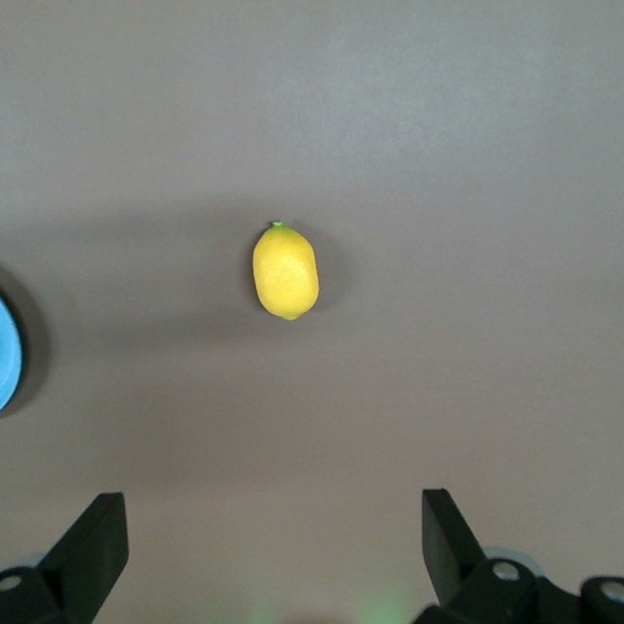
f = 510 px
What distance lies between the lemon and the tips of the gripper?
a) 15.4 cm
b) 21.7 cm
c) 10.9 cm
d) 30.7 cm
d) 30.7 cm
